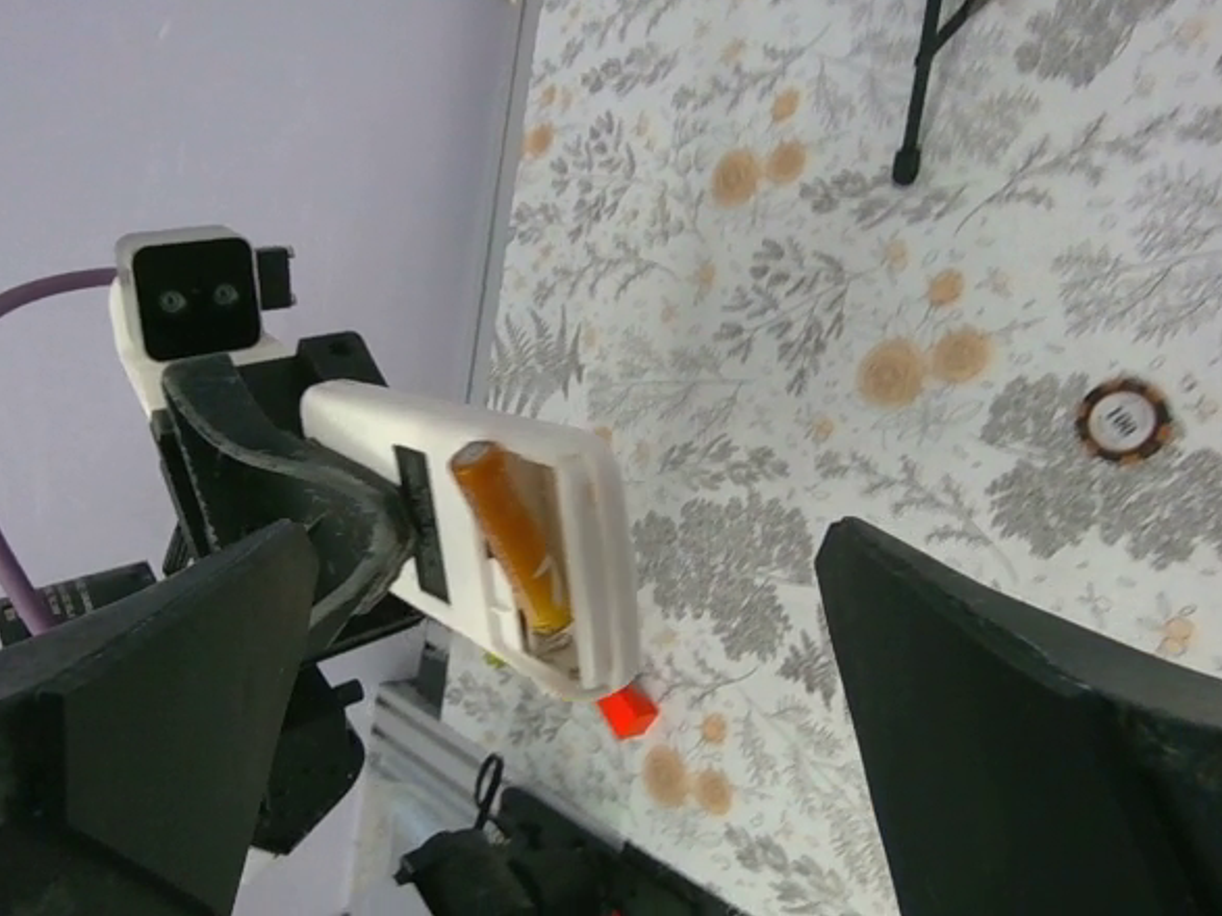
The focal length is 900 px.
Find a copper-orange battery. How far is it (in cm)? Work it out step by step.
Position in the image: (508, 527)
Edges: (472, 445), (563, 630)
Span in pixels = √((563 - 472)² + (630 - 445)²) = 206 px
True span ≈ 4.1 cm
Depth = focal length · true span / span in pixels = 900 · 4.1 / 206 = 17.9 cm
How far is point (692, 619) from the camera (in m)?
0.598
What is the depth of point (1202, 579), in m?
0.391
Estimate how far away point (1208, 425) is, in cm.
39.4
